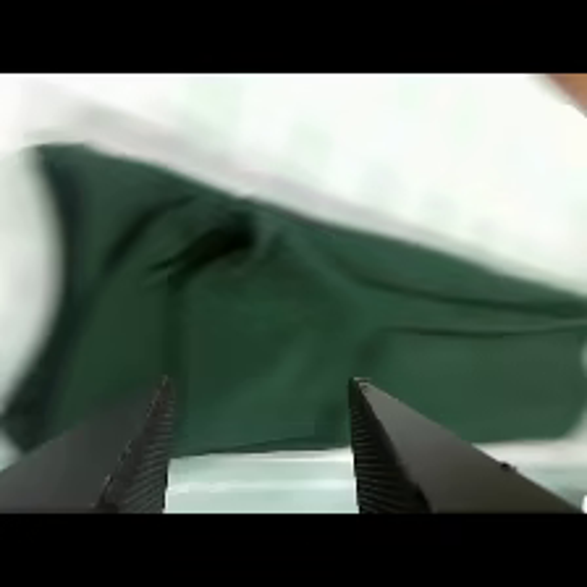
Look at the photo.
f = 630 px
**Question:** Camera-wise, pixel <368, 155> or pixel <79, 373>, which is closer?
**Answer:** Pixel <79, 373>

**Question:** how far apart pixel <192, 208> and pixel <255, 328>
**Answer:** 9.2 centimeters

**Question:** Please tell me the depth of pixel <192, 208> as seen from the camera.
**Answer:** 35.8 centimeters

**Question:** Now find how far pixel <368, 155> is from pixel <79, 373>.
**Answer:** 23.7 centimeters

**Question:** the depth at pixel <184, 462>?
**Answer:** 40.0 centimeters

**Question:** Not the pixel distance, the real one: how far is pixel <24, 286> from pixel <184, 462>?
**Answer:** 15.6 centimeters

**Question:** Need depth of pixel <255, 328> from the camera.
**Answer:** 40.7 centimeters

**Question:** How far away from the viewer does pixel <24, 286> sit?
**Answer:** 31.2 centimeters

